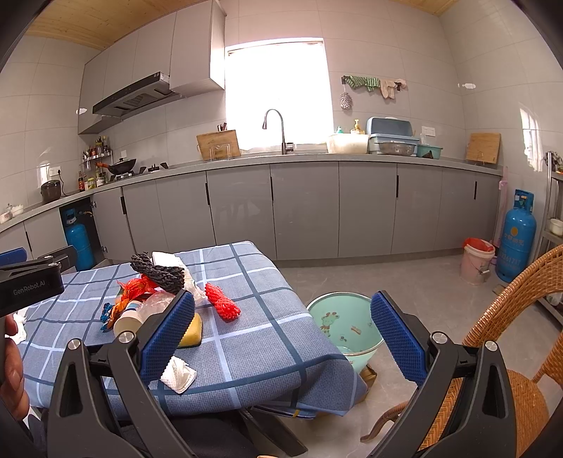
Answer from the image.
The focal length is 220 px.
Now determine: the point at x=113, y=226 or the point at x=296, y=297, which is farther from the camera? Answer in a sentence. It's the point at x=113, y=226.
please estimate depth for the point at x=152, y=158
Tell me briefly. Roughly 1.85 m from the viewpoint.
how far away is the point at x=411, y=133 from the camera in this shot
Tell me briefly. Maybe 1.43 m.
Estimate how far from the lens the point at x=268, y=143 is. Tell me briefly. Somewhere near 1.77 m.
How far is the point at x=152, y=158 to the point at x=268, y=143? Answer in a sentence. The distance is about 1.21 m.
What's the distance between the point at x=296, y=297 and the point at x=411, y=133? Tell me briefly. ~1.72 m
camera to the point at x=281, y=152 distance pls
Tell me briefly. About 1.70 m from the camera.
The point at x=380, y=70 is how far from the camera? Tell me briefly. 1.44 m.
